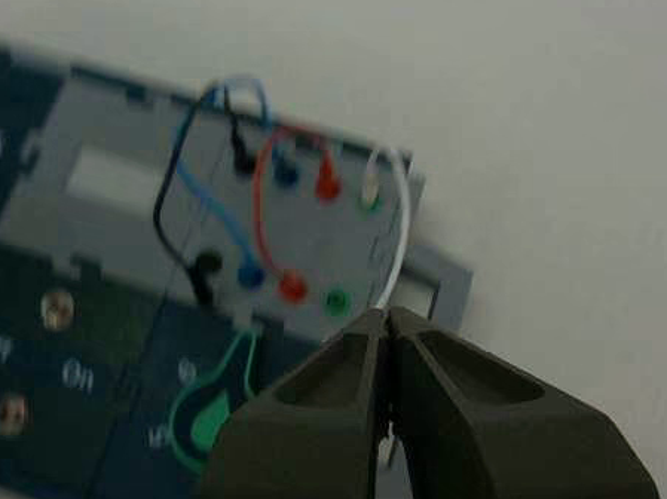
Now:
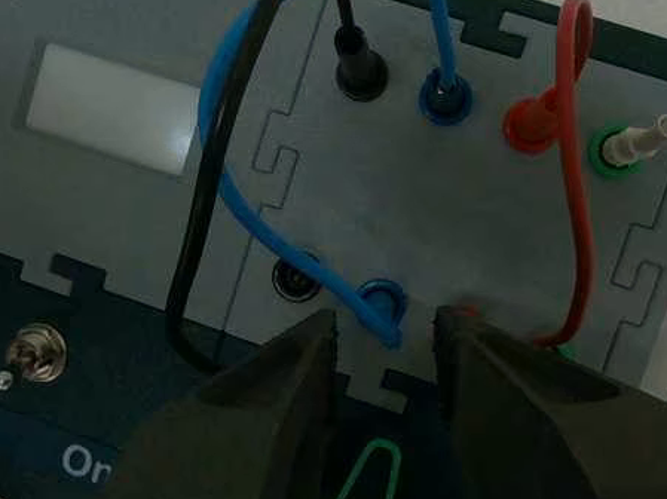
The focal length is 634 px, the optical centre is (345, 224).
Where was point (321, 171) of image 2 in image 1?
[223, 210]
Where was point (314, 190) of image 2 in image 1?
[218, 220]
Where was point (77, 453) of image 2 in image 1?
[72, 368]
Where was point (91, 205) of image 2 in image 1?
[97, 228]
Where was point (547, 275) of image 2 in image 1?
[336, 260]
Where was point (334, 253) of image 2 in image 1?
[228, 251]
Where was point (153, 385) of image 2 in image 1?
[122, 325]
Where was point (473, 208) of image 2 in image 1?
[299, 228]
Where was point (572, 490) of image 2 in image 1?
on the gripper
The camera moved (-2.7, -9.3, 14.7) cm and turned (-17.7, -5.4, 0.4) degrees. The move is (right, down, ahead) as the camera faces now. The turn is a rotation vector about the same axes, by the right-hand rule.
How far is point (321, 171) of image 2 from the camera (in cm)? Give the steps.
Same point in image 1: (223, 210)
Lens distortion: small
Without the rotation = (223, 210) rotated by (17.7, 5.4, -0.4) degrees = (279, 8)
Parallax in y = 8 - 171 = -163 px
Pixels from centre = 8 - 224 = -216 px
Depth = (focal length * move down - pixels from centre * move ahead) / parallax = (634 * (-9.3) - (-216) * 14.7) / (-163) = (-5896.2 - (-3175.2)) / (-163) = -2721 / (-163) = 16.7 cm
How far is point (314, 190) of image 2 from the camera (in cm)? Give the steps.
Same point in image 1: (218, 220)
Lens distortion: small
Without the rotation = (218, 220) rotated by (17.7, 5.4, -0.4) degrees = (274, 19)
Parallax in y = 19 - 190 = -171 px
Pixels from centre = 19 - 224 = -205 px
Depth = (focal length * move down - pixels from centre * move ahead) / parallax = (634 * (-9.3) - (-205) * 14.7) / (-171) = (-5896.2 - (-3013.5)) / (-171) = -2882.7 / (-171) = 16.9 cm
